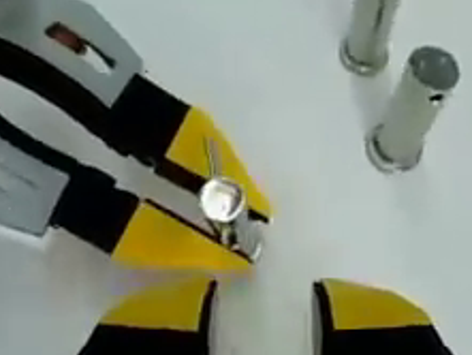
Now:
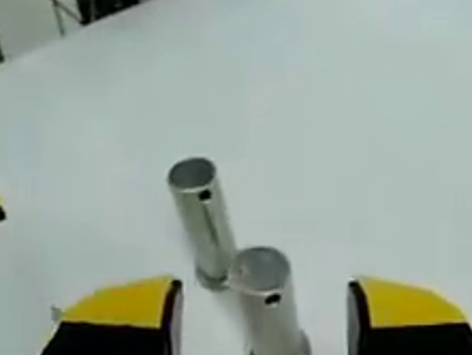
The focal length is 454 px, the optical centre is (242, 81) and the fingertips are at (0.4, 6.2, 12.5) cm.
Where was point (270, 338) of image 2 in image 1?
[404, 133]
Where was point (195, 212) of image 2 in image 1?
out of view
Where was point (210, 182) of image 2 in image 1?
out of view
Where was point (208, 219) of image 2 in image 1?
[381, 7]
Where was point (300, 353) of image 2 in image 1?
[413, 156]
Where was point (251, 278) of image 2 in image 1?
[424, 73]
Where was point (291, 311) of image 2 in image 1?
[433, 116]
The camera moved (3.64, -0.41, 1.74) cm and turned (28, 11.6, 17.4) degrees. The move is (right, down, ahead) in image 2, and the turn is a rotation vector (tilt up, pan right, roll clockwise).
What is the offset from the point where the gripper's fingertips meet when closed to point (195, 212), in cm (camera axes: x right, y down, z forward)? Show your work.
Same point in image 1: out of view, so can't triangulate
Estimated depth ≈ 16.8 cm
Right of the camera ≈ -1.8 cm
Down from the camera ≈ 5.0 cm
From the fingertips = (right, down, depth) - fingertips = (-1.8, 5.0, 16.8) - (0.4, 6.2, 12.5) = (-2.2, -1.2, 4.3) cm
Would closing now pinch that exact spot? no
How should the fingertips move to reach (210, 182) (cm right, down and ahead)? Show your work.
Same point in image 1: out of view, so can't triangulate
Estimated depth ≈ 16.6 cm
Right of the camera = (x - centre x) * depth / focal length = (210 - 242) * 16.6 / 454 = -1.2 cm
Down from the camera = (y - centre y) * depth / focal length = (182 - 81) * 16.6 / 454 = 3.7 cm
From the fingertips = (right, down, depth) - fingertips = (-1.2, 3.7, 16.6) - (0.4, 6.2, 12.5) = (-1.6, -2.5, 4.1) cm
Would closing now pinch that exact spot? no
